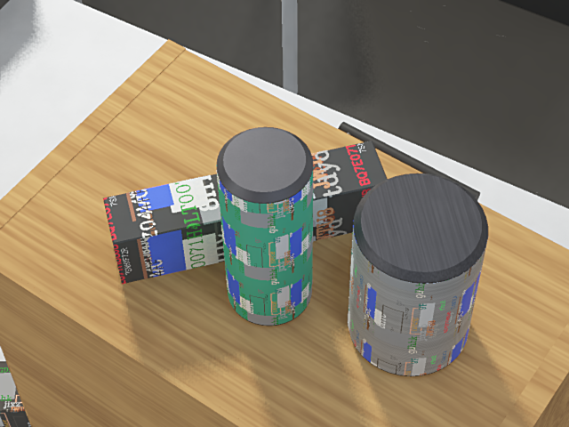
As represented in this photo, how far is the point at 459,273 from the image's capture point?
0.659m

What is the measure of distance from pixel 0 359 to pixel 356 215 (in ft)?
1.722

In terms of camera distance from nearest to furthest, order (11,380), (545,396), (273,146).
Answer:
1. (273,146)
2. (545,396)
3. (11,380)

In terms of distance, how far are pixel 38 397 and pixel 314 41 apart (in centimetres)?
165.1

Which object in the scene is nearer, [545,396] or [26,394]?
[545,396]

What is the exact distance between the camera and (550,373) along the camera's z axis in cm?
74.2

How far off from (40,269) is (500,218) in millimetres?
300

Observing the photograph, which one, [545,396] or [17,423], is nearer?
[545,396]

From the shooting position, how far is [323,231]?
0.796 meters

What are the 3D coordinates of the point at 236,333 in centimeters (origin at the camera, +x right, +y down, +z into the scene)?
(-3.0, 7.4, 76.2)

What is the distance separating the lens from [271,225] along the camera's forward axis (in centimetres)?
67.6

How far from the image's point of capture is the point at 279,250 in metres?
0.697

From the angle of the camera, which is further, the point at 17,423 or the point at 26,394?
the point at 17,423

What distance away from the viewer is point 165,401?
77.1 cm

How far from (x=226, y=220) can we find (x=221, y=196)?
0.061 feet

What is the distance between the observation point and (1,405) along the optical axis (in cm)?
103.1

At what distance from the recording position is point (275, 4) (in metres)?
2.559

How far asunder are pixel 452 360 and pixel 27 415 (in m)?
0.438

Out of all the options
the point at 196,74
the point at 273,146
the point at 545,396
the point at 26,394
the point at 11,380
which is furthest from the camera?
the point at 11,380

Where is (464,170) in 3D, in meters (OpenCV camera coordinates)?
(0.177, -0.043, 1.219)

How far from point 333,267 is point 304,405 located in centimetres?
10.0

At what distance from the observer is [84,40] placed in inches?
52.39

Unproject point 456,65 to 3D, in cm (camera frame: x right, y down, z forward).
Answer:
(34.1, -29.3, 245.0)
